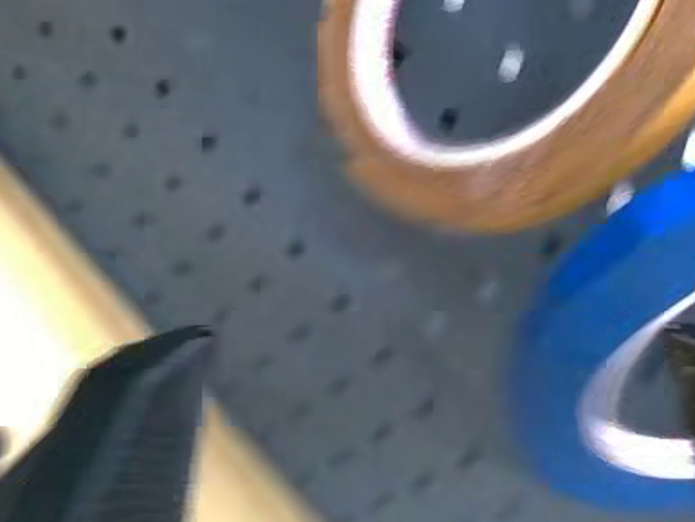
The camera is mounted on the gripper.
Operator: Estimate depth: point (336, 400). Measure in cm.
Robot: 27.0 centimetres
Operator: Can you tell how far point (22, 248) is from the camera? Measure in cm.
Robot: 28.8 centimetres
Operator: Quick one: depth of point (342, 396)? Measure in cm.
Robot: 26.8 centimetres
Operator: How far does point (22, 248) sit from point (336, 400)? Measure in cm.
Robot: 14.0 centimetres
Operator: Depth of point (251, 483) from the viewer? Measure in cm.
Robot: 28.1 centimetres
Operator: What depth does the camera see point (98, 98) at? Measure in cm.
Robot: 27.7 centimetres
